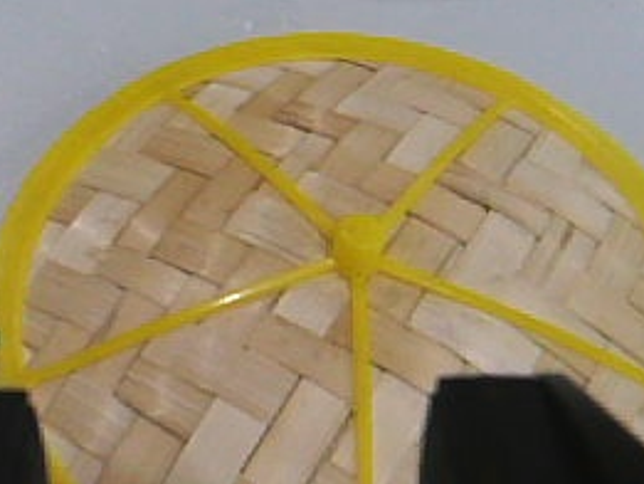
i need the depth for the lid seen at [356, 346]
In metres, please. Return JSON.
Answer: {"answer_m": 0.33}
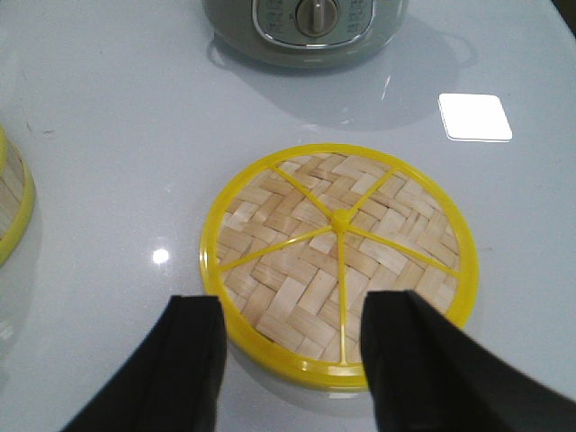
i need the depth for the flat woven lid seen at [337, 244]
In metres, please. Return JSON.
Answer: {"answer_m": 0.33}
